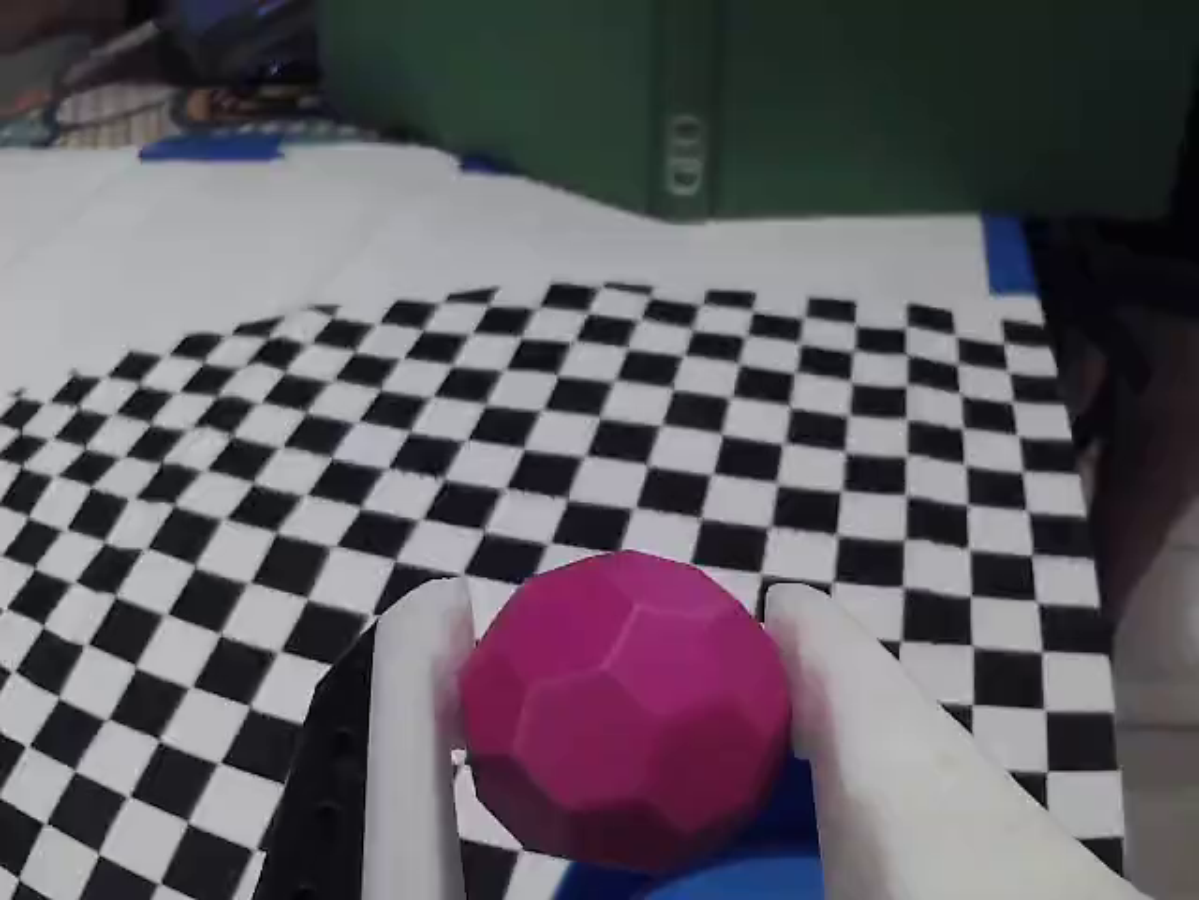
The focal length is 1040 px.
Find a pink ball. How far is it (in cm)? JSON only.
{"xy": [626, 704], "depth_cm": 9.4}
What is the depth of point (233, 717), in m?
0.233
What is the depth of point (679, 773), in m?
0.094
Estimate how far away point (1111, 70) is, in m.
0.432
